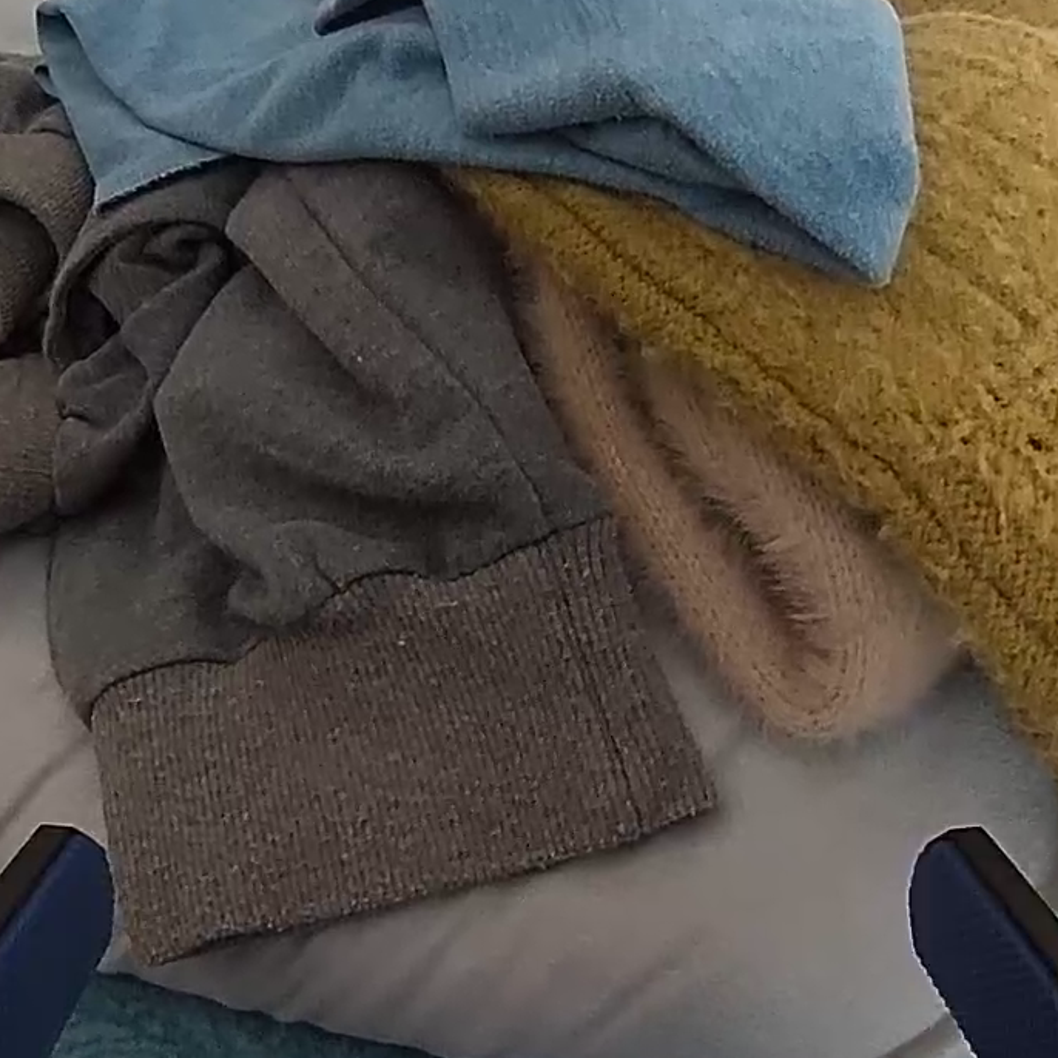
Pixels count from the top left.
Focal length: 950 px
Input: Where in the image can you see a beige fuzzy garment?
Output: 744,518
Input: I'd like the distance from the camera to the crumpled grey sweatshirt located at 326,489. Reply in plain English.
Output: The z-distance from the camera to the crumpled grey sweatshirt located at 326,489 is 0.161 m.
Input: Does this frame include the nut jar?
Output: No.
